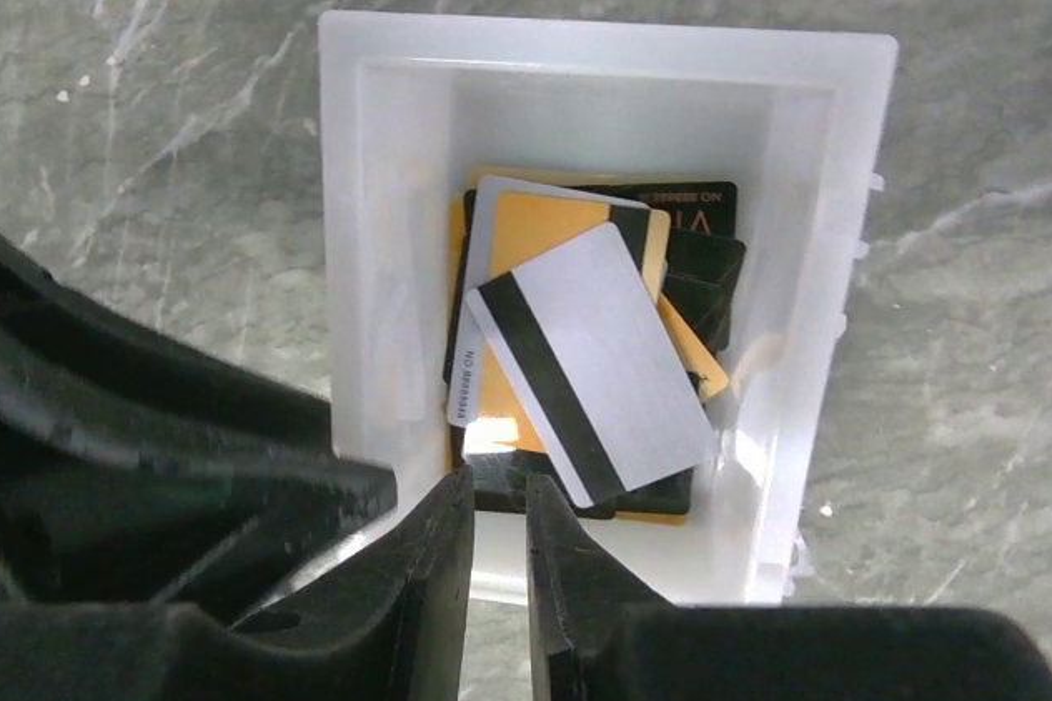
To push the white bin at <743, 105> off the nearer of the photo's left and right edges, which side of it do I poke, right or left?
left
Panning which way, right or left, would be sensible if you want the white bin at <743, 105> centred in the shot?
right
